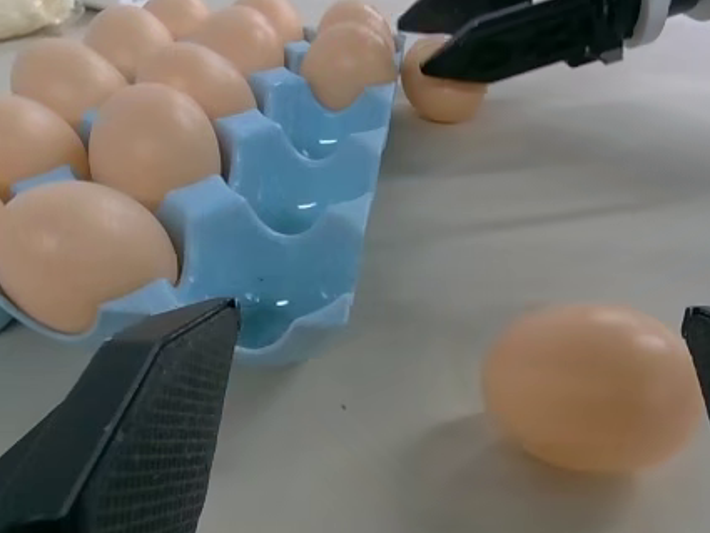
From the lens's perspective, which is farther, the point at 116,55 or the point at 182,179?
the point at 116,55

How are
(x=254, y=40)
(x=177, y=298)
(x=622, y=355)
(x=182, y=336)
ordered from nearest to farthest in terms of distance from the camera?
(x=182, y=336) < (x=622, y=355) < (x=177, y=298) < (x=254, y=40)

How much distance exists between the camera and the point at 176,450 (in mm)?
79

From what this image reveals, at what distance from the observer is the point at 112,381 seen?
7.3 centimetres

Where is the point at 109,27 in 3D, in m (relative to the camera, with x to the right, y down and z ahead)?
(-0.102, -0.100, 0.287)

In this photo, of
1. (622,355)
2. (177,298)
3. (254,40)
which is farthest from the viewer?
(254,40)

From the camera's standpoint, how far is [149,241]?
175 mm

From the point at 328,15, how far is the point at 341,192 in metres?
0.129

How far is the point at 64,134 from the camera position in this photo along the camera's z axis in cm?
21.7

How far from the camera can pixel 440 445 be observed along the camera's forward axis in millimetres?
162

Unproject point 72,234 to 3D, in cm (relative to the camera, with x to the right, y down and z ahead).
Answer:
(-6.8, -0.8, 16.6)

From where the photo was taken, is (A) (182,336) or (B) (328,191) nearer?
(A) (182,336)

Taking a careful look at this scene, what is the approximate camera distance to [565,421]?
14.0 centimetres

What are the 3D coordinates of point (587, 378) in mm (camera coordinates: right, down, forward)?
(50, 24, 139)

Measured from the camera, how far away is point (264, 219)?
0.220m

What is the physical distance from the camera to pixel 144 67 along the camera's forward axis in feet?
0.795

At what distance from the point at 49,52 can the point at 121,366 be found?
0.213m

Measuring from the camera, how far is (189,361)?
8.4 cm

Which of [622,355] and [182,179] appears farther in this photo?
[182,179]

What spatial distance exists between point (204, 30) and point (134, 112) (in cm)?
9.3

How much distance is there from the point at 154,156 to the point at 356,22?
0.141 metres

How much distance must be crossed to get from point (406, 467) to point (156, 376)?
9.6cm

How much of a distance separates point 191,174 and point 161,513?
5.77 inches
